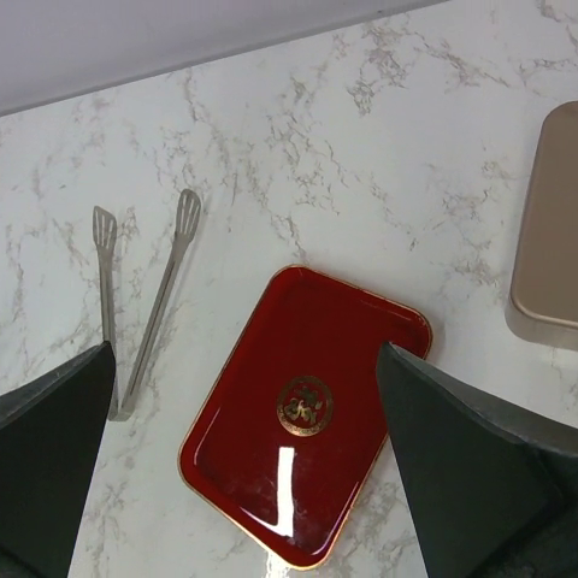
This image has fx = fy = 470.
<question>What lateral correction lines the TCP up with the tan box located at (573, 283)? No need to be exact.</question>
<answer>9 inches right</answer>
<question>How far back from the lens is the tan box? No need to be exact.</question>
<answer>13 inches</answer>
